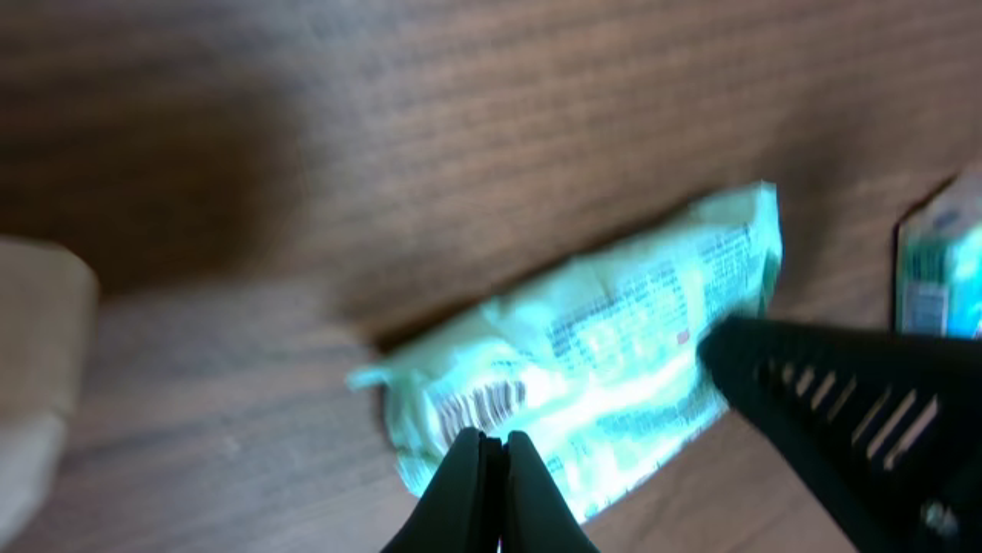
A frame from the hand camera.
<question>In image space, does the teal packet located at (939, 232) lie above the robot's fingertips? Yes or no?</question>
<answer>Yes.</answer>
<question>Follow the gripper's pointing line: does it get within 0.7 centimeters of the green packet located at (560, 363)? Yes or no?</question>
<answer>No</answer>
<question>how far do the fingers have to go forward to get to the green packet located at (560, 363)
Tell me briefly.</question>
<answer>Approx. 2.9 centimeters.</answer>
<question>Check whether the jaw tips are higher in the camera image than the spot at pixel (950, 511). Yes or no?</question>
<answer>Yes.</answer>
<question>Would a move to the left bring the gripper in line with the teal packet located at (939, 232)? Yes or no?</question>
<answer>No</answer>
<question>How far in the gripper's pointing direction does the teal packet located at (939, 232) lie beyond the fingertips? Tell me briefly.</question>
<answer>About 12.3 centimeters.</answer>
